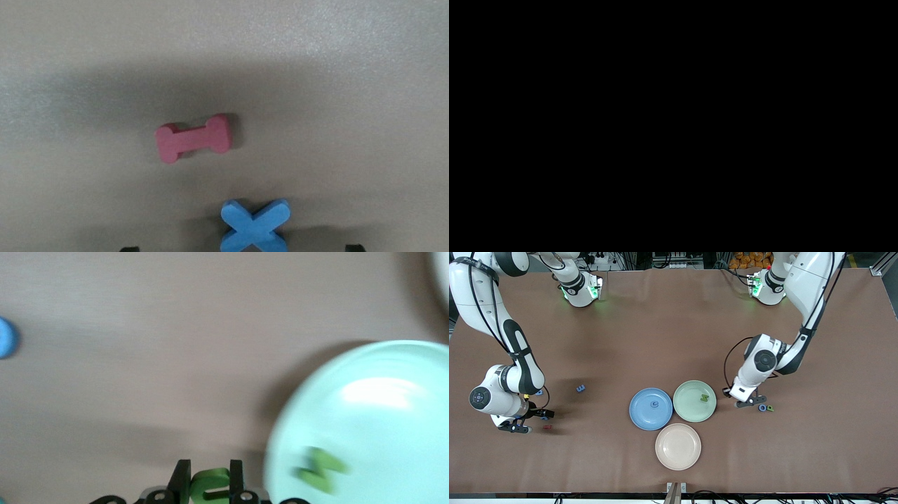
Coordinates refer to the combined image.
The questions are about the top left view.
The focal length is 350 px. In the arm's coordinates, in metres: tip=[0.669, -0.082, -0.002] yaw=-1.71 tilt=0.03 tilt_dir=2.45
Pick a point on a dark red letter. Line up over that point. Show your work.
Dark red letter: at (193, 139)
Where the gripper would land: (244, 250)
Error right in the image ≈ -0.021 m
Error up in the image ≈ 0.055 m
Image right, in the arm's axes = (cos(yaw), sin(yaw)) = (cos(-1.71), sin(-1.71)) = (-0.139, -0.990)
Image up, in the arm's axes = (-sin(yaw), cos(yaw)) = (0.990, -0.139)
Move = error right × image right + error up × image up = -0.021 × (-0.139, -0.990) + 0.055 × (0.990, -0.139) = (0.057, 0.013) m
Goal = tip + move = (0.669, -0.082) + (0.057, 0.013) = (0.726, -0.069) m
Distance to move = √(0.057² + 0.013²) = 0.058 m
Lined up already (within 0.02 m)? 0.058 ≥ 0.02, so no
